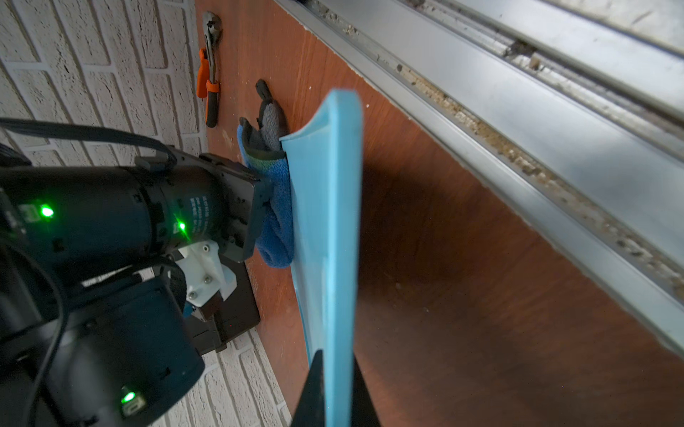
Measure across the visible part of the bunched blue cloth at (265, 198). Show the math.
Real span ≈ 20.6 cm
Edge pixels: (260, 79), (269, 266)
Apparent span = sqrt((269 - 260)^2 + (266 - 79)^2) = 187 px
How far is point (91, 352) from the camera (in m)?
0.119
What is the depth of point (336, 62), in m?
0.183
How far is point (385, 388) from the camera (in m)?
0.234
